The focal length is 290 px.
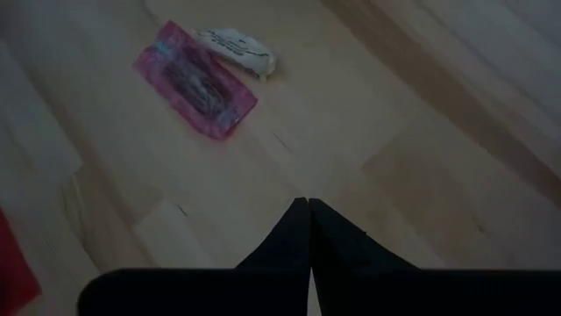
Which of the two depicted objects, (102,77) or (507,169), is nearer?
(507,169)

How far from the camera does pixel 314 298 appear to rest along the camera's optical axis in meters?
0.212

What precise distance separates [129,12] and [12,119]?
0.160 m

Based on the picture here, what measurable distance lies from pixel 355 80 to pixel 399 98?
35mm

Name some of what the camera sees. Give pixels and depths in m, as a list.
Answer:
- pink candy [197, 83]: 0.240 m

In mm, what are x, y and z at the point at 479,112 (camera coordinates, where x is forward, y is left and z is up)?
(199, -139, 34)

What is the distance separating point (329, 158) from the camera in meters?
0.218

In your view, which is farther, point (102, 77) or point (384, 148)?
point (102, 77)

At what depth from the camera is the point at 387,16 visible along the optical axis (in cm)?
21.7

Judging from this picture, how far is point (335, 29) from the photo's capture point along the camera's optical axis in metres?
0.224

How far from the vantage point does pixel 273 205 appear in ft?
0.733

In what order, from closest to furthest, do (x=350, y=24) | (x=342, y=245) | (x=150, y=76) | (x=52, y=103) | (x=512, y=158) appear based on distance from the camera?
(x=342, y=245) < (x=512, y=158) < (x=350, y=24) < (x=150, y=76) < (x=52, y=103)

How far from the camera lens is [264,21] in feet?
0.777

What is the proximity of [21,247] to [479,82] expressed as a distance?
0.416m

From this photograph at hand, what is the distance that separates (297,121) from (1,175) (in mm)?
298

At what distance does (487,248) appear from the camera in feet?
0.629

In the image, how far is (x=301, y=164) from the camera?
0.727 ft

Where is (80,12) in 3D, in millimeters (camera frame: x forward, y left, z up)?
(275, 197, 144)
